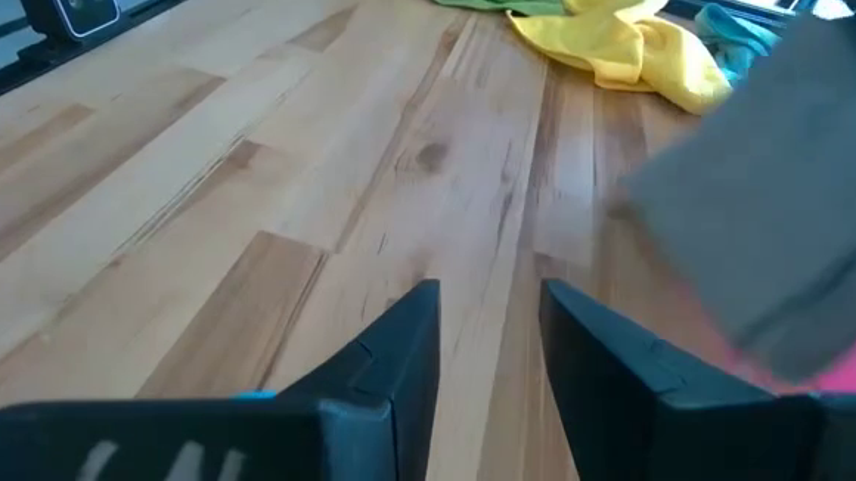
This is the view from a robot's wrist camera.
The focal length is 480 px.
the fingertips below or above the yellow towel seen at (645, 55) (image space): below
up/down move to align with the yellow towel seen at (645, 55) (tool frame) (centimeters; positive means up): 4
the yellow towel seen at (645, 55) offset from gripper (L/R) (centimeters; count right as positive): 17
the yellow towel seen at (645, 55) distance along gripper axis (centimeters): 38
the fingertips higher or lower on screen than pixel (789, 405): higher
